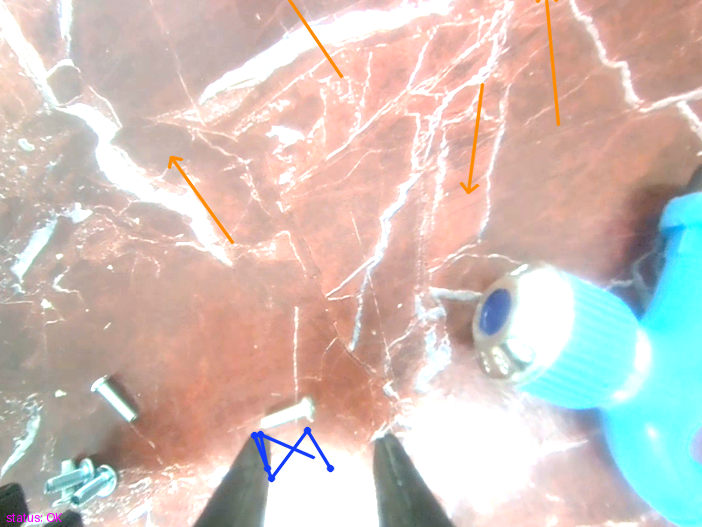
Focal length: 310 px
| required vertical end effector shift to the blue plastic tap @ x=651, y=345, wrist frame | up by 2.9 cm |
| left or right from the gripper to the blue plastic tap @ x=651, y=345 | right |
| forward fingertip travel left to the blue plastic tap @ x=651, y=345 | 1.1 cm |
